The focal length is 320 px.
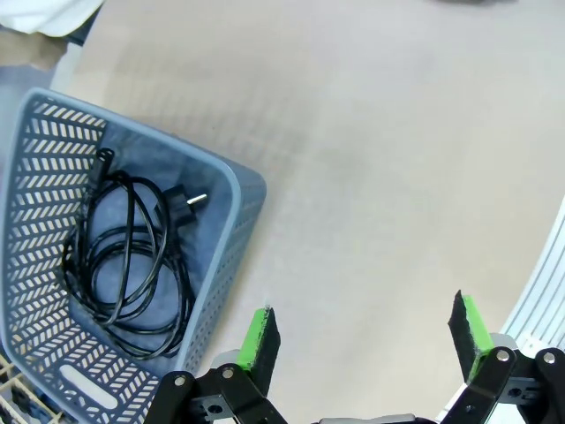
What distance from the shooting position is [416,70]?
26.6 cm

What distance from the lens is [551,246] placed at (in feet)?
0.85

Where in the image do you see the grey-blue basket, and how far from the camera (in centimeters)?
[239, 190], 17.5 centimeters

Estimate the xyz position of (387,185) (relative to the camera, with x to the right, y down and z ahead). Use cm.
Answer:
(9.7, -2.8, 28.4)

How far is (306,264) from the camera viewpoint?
304mm

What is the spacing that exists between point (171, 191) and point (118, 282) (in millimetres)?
146

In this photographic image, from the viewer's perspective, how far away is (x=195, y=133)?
1.001ft

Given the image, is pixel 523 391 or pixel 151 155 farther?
pixel 151 155

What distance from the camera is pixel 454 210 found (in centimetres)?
27.6

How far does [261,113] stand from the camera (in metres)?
0.29

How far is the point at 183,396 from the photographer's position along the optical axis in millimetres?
84

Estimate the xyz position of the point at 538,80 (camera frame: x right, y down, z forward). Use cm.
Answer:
(28.0, -14.8, 24.3)

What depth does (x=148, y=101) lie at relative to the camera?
309 millimetres

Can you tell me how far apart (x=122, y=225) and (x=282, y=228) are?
0.18 meters

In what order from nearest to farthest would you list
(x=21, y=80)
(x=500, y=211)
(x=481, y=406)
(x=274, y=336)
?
(x=481, y=406) < (x=274, y=336) < (x=500, y=211) < (x=21, y=80)

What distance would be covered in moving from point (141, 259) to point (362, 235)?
234mm

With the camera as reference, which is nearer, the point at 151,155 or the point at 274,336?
the point at 274,336

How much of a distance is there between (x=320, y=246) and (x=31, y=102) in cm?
29.7
